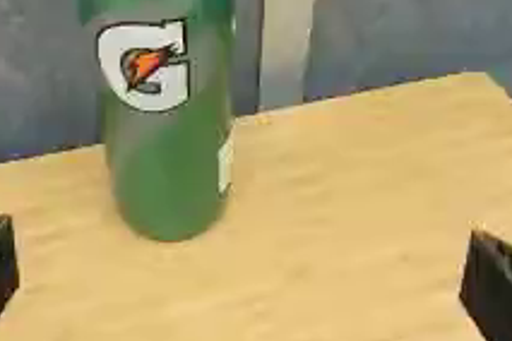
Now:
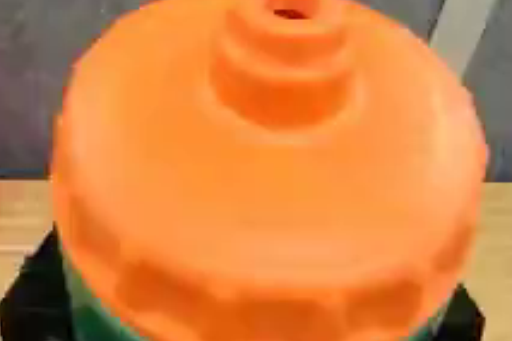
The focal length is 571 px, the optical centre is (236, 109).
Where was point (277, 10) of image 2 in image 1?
moved
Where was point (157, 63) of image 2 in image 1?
moved
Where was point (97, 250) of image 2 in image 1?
moved
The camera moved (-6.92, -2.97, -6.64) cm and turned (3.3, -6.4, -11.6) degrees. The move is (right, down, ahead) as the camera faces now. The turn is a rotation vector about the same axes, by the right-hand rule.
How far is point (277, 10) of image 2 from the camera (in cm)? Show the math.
Same point in image 1: it moved, so can't triangulate
Depth by eye ≈ 8.0 cm
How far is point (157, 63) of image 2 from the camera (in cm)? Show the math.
Same point in image 1: it moved, so can't triangulate
Depth by eye ≈ 8.5 cm
